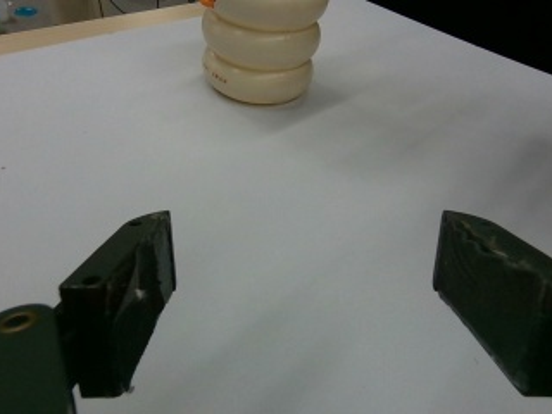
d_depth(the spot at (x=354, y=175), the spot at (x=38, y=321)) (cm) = 22
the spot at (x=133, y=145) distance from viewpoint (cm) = 28
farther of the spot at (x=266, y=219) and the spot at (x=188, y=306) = spot at (x=266, y=219)
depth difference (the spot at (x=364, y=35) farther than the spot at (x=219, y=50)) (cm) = 19
